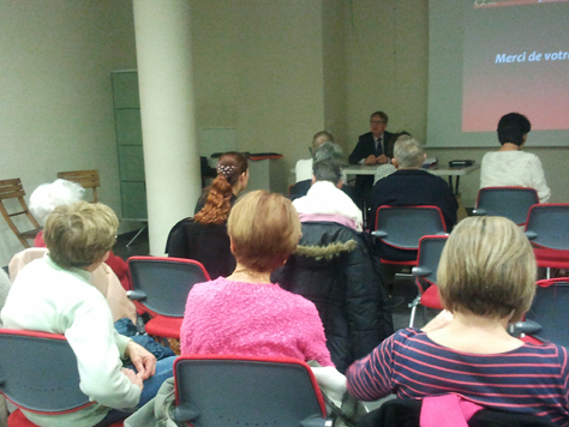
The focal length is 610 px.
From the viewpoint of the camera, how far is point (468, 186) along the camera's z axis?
735 centimetres

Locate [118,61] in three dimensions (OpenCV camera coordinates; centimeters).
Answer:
(-189, -173, 695)

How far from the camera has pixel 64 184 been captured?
103 inches

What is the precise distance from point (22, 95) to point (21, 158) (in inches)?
23.4

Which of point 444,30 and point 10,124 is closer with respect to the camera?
point 10,124

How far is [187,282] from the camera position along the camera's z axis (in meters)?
2.62

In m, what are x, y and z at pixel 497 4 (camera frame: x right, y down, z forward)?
(2.37, -2.33, 6.85)

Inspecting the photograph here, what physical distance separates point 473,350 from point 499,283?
145 mm

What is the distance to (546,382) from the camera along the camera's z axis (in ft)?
3.85

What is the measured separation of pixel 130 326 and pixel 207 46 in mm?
5876

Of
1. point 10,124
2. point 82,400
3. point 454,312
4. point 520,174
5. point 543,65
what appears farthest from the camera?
point 543,65

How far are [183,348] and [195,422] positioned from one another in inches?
7.8

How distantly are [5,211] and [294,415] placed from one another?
4637mm

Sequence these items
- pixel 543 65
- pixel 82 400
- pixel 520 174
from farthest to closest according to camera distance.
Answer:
pixel 543 65, pixel 520 174, pixel 82 400

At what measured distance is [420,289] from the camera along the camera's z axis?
128 inches

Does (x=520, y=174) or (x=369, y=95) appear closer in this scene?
(x=520, y=174)

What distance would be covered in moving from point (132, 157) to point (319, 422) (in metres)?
5.75

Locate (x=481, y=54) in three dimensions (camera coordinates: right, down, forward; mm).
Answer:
(2256, -1816, 7031)

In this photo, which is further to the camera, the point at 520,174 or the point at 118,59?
the point at 118,59

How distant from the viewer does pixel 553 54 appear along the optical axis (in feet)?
22.2

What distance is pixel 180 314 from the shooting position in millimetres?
2727

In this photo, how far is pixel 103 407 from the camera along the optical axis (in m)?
1.82

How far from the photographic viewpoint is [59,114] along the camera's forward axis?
6156 millimetres
